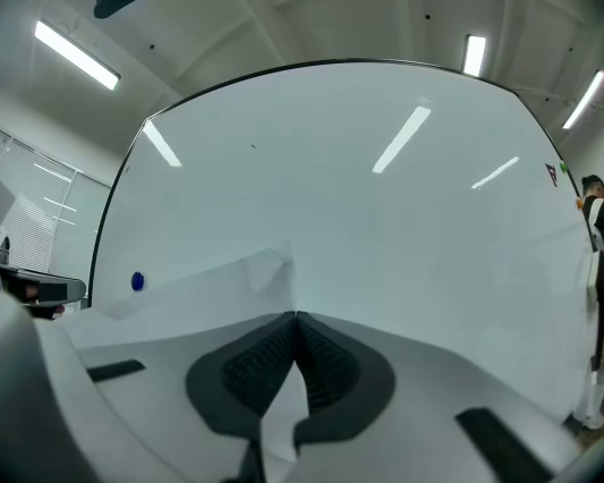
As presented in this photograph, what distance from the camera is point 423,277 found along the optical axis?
157 millimetres

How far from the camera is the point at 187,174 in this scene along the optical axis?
0.796 feet

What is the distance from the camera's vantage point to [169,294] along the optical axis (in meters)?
0.179

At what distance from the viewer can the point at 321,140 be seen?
216mm

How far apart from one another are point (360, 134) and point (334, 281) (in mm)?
202

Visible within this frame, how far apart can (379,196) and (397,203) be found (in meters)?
0.022

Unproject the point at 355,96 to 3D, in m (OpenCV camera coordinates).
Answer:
(0.097, -0.249, 0.234)

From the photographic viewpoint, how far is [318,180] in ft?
0.656

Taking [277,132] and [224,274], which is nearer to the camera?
[224,274]

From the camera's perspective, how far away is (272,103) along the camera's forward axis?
0.257 meters

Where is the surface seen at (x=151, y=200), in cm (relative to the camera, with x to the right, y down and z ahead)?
(-27.8, -7.2, 24.5)

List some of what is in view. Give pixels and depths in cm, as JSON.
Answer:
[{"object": "sheet", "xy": [203, 290], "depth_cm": 17.4}]

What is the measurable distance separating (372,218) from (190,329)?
9.39 inches

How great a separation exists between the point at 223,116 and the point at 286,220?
27.6cm

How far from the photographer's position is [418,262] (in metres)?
0.161

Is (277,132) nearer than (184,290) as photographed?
No

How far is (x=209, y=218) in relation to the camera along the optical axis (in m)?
0.211

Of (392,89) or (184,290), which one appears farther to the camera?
(392,89)
